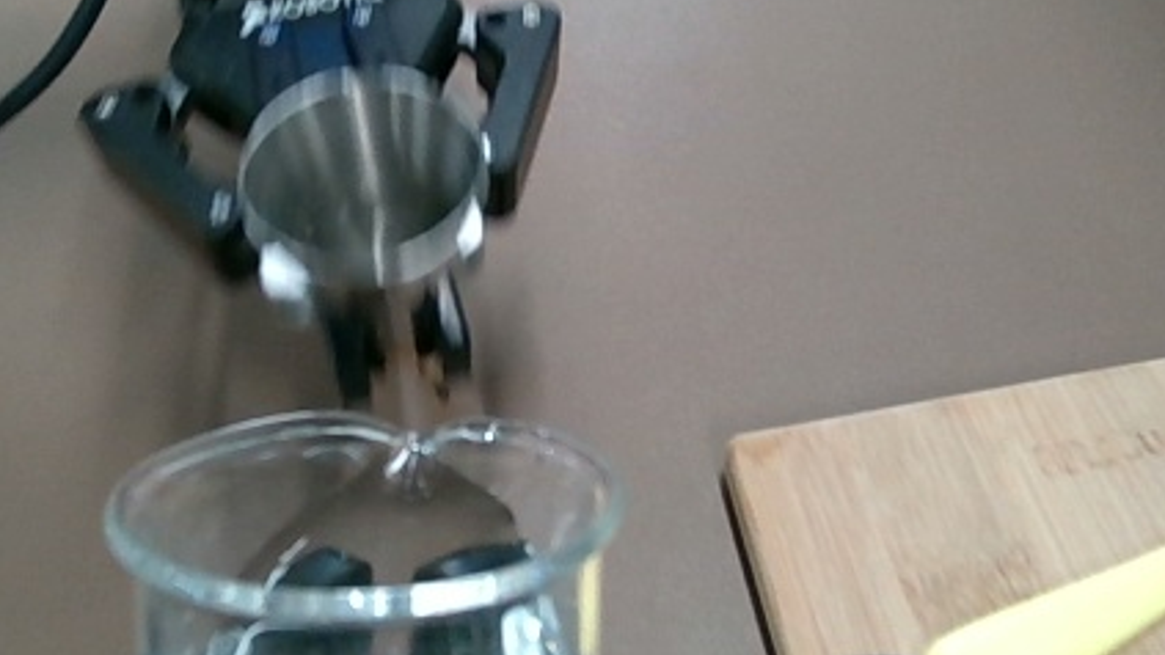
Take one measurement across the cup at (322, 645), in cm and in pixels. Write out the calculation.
Actual size ≈ 4.9 cm
Endpoints: (141, 645), (599, 645)
Size in pixels = 599 − 141 = 458 px
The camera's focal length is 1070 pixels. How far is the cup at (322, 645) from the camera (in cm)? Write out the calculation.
Depth = focal length × actual size ÷ size in pixels = 1070 × 4.9 ÷ 458 = 11.4 cm
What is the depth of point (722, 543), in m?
0.320
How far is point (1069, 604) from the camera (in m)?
0.271
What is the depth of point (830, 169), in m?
0.408
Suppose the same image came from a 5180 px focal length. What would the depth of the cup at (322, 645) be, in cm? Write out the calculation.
Depth = focal length × actual size ÷ size in pixels = 5180 × 4.9 ÷ 458 = 55.4 cm
